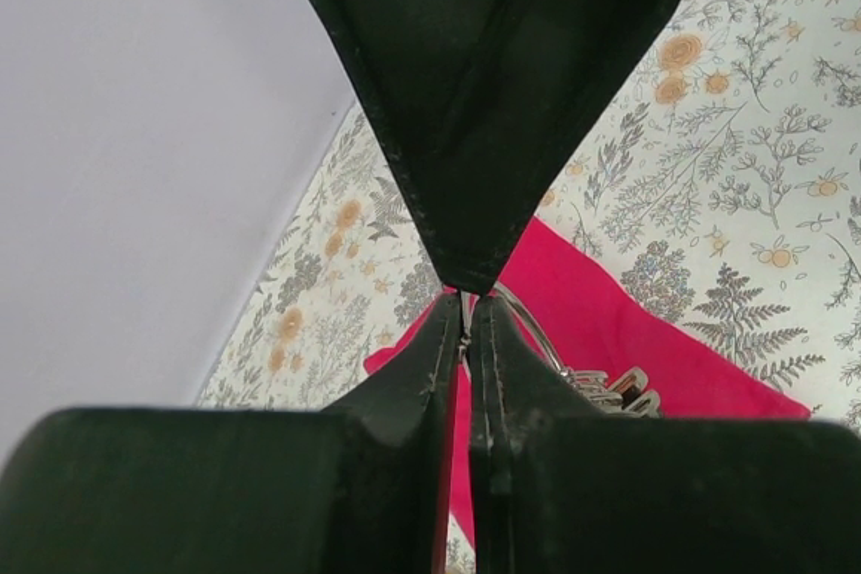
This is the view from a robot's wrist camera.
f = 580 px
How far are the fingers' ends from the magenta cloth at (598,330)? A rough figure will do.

292 millimetres.

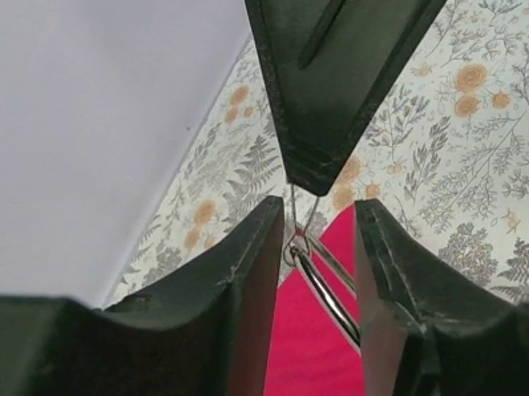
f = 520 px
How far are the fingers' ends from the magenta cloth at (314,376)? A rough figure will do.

396 millimetres.

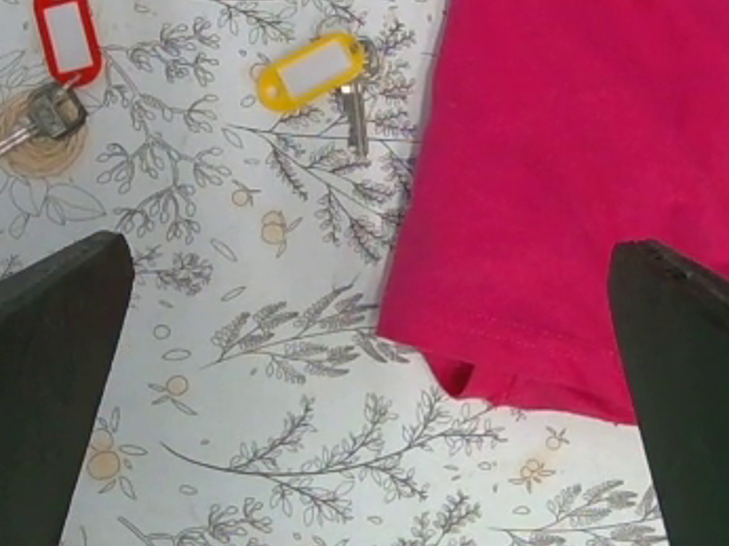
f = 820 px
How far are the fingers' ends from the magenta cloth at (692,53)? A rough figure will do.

252 millimetres.

